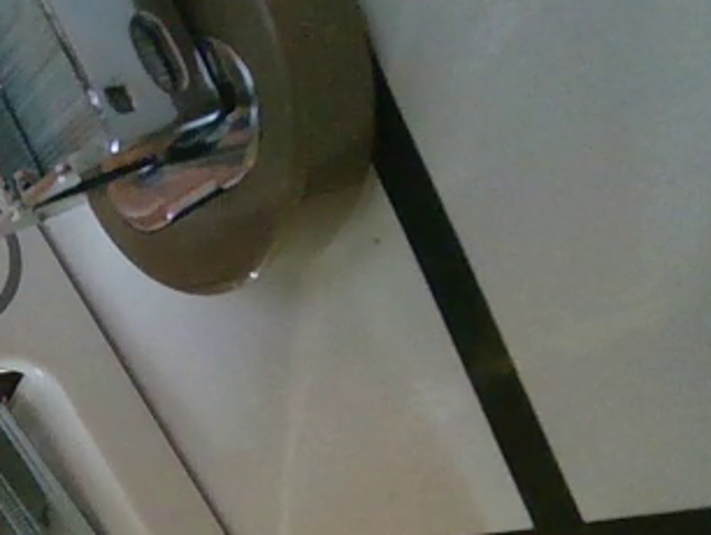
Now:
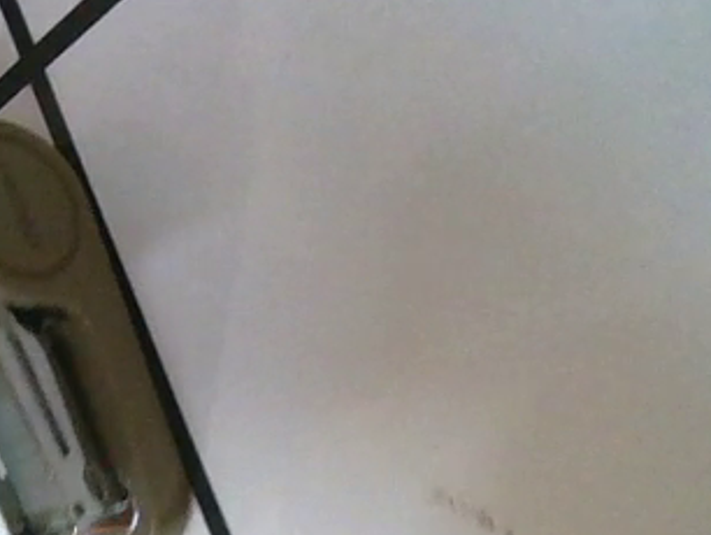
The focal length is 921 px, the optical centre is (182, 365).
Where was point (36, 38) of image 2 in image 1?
out of view
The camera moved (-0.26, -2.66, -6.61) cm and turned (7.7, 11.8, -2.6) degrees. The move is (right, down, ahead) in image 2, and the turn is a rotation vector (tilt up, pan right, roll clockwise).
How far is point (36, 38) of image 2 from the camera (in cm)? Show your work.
In image 1: out of view, so can't triangulate
Depth by eye ~ 13.3 cm
